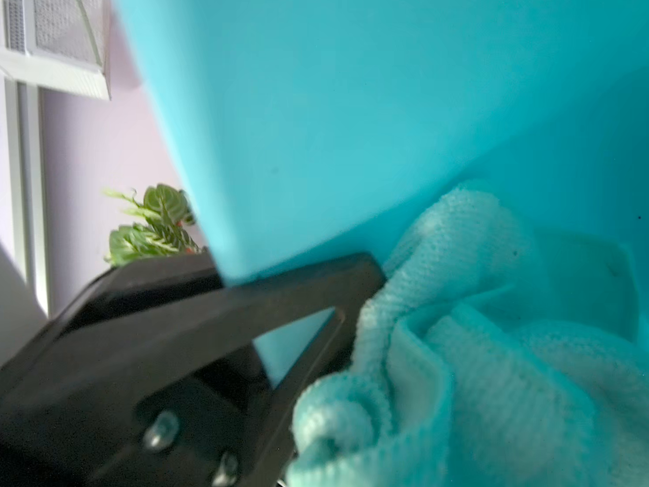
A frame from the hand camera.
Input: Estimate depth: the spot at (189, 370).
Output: 6.8 cm
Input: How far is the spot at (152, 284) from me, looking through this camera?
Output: 8.5 cm
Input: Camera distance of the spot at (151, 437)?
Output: 6.4 cm
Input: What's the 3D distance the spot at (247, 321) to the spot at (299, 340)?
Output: 2.0 cm
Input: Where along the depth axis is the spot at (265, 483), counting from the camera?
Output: 8.2 cm
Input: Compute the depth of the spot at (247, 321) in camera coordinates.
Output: 6.9 cm
